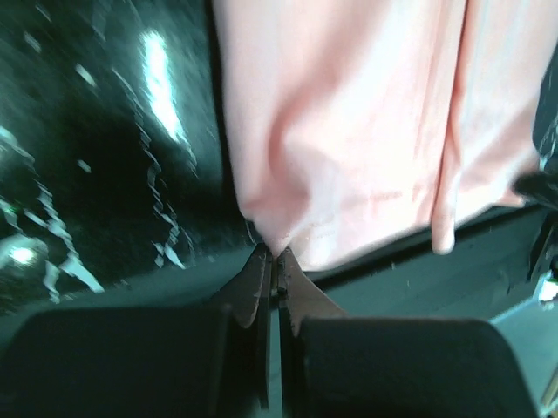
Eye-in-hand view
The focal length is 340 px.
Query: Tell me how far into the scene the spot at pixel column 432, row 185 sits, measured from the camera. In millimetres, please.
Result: 208
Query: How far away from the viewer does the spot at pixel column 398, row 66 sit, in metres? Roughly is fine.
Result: 0.16
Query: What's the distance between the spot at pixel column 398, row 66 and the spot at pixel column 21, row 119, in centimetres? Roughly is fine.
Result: 16
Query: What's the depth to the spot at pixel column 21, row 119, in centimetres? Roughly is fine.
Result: 10
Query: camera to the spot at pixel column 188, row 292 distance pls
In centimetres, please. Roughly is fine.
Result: 16
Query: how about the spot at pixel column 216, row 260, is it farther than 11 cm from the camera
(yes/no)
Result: Yes.
